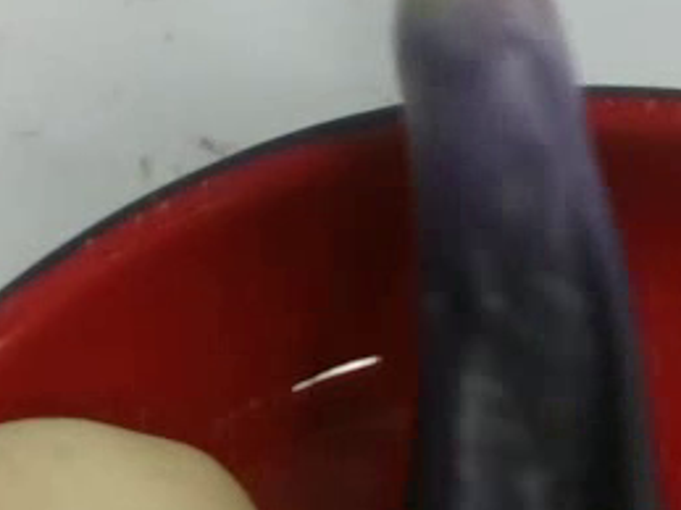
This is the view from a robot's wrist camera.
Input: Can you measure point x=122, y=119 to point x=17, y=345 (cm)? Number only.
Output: 7.3
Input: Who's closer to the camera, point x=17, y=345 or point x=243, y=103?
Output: point x=17, y=345
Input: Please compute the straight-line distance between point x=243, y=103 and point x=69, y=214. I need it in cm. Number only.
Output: 3.8
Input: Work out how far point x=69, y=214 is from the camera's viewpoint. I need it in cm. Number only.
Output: 29.1
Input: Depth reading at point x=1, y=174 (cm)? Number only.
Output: 29.8
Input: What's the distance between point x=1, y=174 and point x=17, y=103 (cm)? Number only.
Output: 1.6
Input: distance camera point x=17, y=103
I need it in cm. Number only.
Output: 30.5
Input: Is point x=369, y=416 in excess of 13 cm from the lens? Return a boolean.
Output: True
